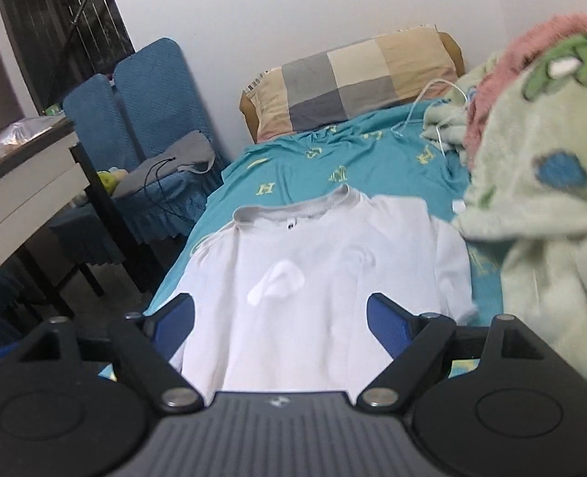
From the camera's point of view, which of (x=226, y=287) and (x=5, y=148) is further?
(x=5, y=148)

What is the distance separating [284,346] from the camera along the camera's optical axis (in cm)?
38.6

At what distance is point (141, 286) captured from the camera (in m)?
1.391

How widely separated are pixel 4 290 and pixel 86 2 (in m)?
1.541

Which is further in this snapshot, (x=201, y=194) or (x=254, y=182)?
(x=201, y=194)

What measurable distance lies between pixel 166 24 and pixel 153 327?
60.13 inches

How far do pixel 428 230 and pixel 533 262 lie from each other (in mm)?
156

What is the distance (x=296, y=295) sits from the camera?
0.446 metres

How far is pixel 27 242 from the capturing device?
1251 mm

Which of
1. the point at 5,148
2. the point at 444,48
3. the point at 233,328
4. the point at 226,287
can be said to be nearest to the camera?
the point at 233,328

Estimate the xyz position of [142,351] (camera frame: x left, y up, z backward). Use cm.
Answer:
(3.5, -2.7, -7.2)

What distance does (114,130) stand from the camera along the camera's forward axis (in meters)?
1.363

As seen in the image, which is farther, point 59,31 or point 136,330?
point 59,31

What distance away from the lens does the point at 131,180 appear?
1.205m

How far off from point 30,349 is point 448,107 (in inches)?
31.68

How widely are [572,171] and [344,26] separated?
1.131m

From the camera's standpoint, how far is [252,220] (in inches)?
25.49

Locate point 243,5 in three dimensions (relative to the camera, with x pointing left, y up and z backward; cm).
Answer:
(18.9, 90.7, -110.9)

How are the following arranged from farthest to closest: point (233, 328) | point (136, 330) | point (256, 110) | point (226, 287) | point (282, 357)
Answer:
point (256, 110) > point (226, 287) > point (233, 328) > point (282, 357) > point (136, 330)

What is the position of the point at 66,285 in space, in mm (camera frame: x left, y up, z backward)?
(1340, -303, -1708)

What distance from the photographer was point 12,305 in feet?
4.459

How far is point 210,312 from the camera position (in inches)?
18.58

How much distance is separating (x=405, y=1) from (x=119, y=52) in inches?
53.64
